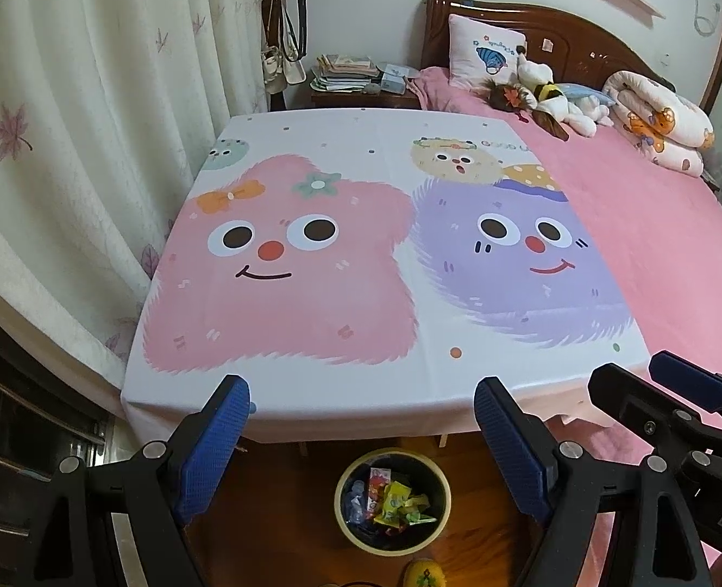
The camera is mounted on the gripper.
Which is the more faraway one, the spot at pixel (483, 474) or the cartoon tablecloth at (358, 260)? the spot at pixel (483, 474)
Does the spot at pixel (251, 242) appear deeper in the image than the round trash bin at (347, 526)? no
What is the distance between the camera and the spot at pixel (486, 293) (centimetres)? 40.5 centimetres
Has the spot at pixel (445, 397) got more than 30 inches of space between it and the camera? no
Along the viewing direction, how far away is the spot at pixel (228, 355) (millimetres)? 348 millimetres
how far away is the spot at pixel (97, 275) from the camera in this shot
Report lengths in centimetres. 34.7 centimetres
